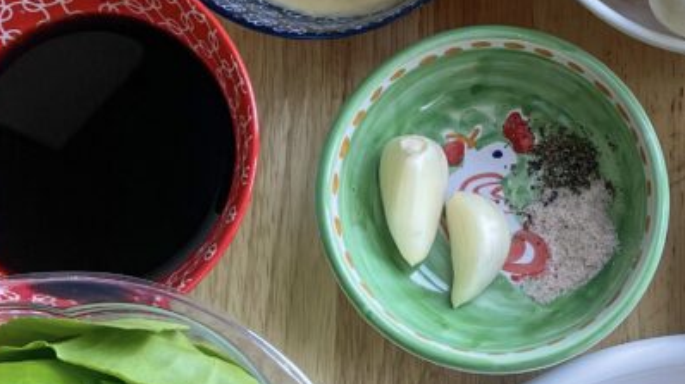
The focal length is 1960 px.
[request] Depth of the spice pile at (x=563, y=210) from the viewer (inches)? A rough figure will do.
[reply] 24 inches
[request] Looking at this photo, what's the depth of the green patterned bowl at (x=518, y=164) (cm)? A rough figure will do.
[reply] 63 centimetres
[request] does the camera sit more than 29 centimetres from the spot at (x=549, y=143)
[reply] yes
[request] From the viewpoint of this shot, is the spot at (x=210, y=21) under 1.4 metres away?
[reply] yes
